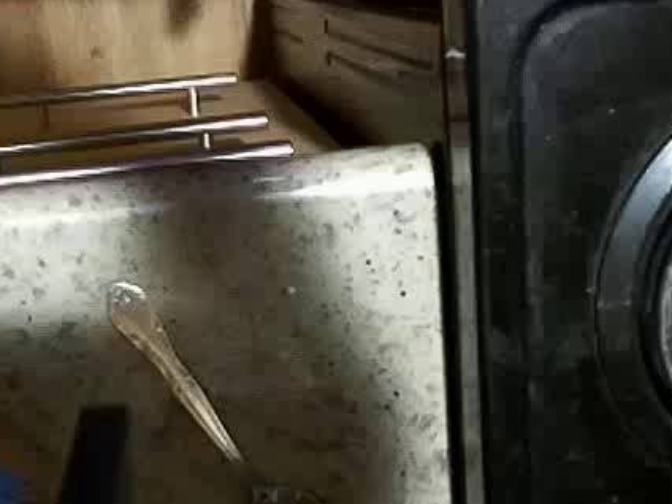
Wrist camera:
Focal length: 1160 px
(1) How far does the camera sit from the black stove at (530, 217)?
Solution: 0.477 m.
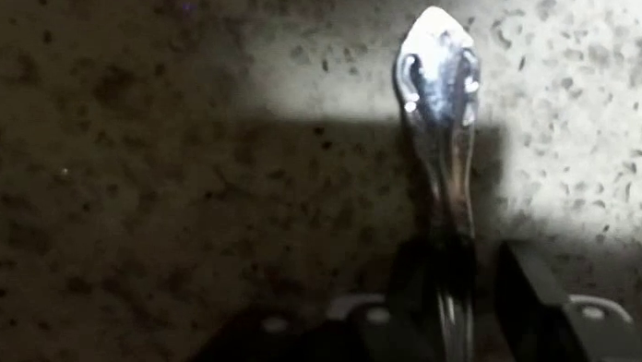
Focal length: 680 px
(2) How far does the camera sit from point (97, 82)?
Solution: 0.149 m.
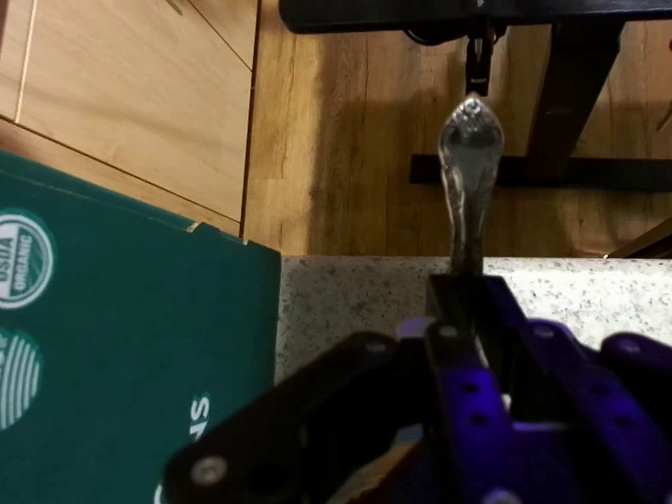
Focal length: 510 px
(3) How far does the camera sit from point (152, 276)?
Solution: 0.269 m.
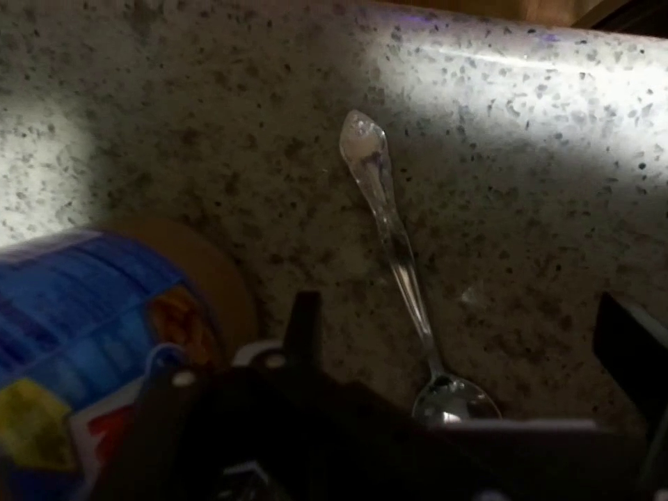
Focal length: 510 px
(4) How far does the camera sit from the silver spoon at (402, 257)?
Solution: 0.211 m.
